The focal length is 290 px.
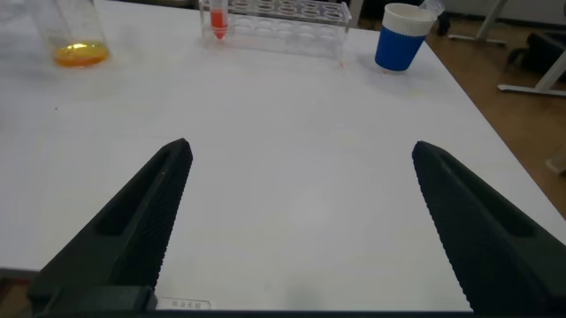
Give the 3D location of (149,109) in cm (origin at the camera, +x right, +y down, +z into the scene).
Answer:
(-16.3, -6.4, 35.4)

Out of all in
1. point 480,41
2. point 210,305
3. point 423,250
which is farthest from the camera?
point 480,41

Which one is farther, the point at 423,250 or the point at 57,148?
the point at 57,148

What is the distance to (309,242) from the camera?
245mm

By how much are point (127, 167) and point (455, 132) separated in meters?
0.40

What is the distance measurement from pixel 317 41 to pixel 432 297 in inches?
16.83

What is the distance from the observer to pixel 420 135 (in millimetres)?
365

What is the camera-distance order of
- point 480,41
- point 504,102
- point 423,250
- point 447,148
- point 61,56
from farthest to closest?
point 480,41 > point 504,102 > point 61,56 > point 447,148 > point 423,250

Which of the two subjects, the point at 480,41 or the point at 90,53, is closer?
the point at 90,53

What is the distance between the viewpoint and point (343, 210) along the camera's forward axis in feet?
0.89

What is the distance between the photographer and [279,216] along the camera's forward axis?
0.854 ft

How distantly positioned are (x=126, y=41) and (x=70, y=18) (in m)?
0.11

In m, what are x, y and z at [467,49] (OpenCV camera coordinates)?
(1.672, -1.012, 2.544)

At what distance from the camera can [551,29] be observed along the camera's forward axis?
3250 millimetres

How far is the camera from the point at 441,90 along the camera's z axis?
45.7 centimetres

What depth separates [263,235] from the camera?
246 mm

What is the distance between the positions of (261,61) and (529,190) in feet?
1.30

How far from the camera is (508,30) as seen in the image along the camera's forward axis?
3.02 m

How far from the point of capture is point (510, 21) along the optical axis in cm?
320.2

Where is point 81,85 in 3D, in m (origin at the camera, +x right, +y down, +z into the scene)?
(-0.265, -0.102, 0.379)

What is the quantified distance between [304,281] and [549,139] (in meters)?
2.14

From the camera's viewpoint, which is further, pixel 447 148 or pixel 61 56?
pixel 61 56

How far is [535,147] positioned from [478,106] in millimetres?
413
